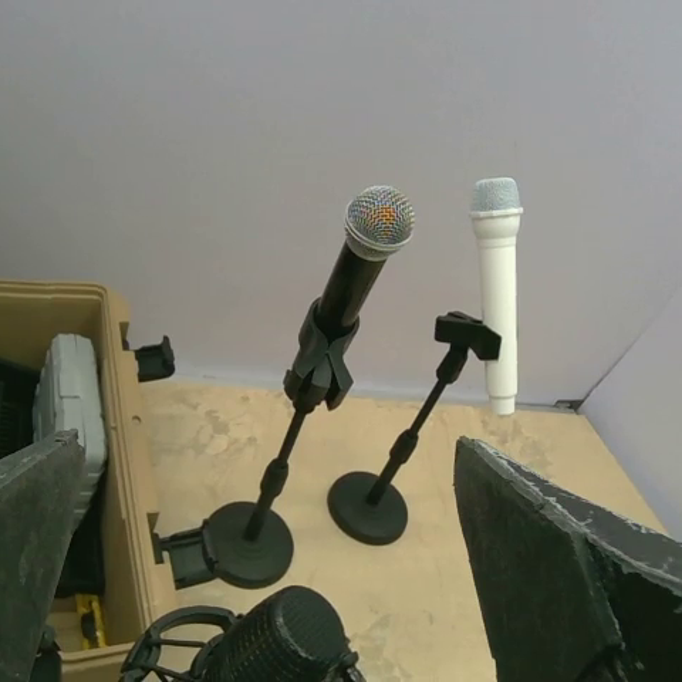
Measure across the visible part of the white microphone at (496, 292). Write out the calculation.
True span ~ 23.2 cm
Endpoints: (496, 178), (496, 412)
Span in the image = 412 - 178 = 234 px
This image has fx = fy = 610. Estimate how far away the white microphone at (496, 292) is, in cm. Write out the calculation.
Distance = focal length * true span / span in the image = 610 * 23.2 / 234 = 60.5 cm
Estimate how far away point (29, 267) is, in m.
0.766
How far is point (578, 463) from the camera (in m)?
1.024
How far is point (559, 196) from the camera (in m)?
0.833
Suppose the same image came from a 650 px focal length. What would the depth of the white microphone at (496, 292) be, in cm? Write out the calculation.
Distance = focal length * true span / span in the image = 650 * 23.2 / 234 = 64.4 cm
